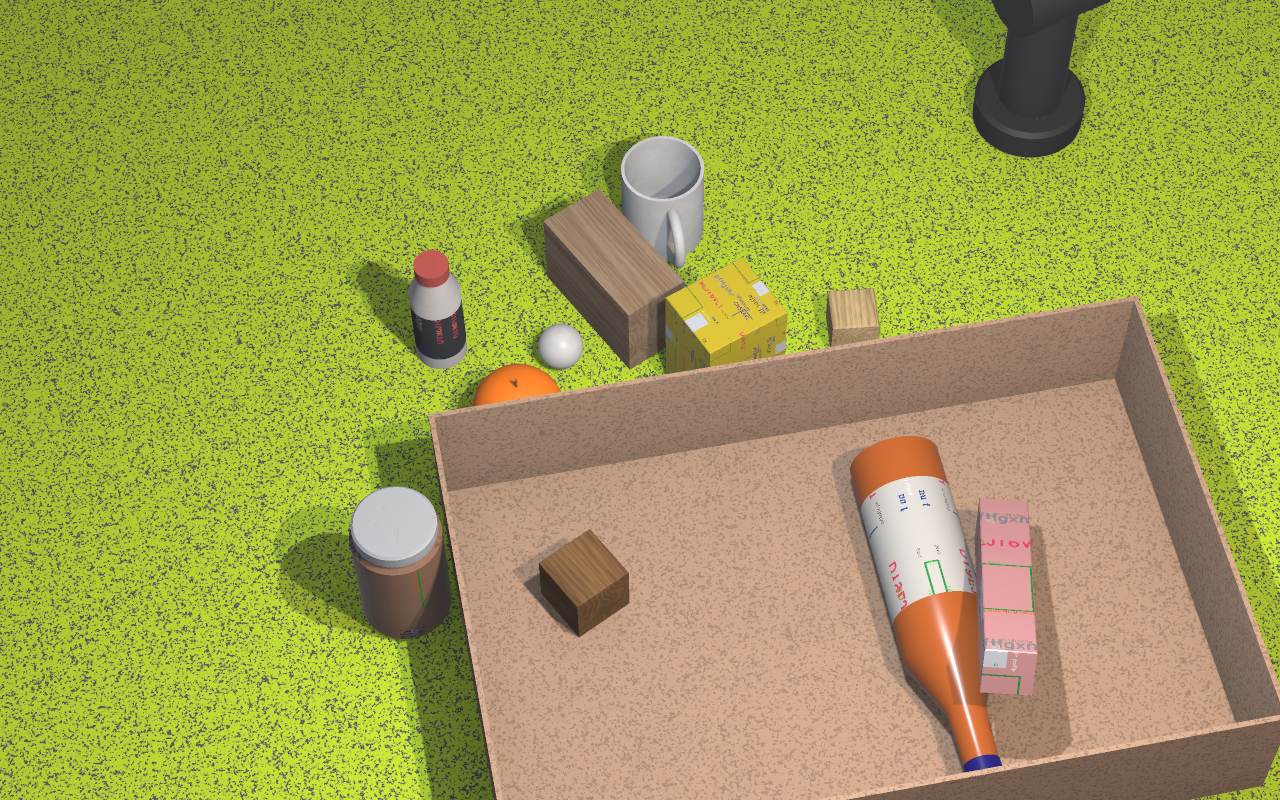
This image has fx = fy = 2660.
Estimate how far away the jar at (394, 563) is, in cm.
211.1
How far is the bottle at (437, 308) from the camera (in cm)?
225.1
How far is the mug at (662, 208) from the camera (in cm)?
237.4
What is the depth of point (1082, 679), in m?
2.158
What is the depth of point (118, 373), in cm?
233.7
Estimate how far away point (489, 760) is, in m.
2.013
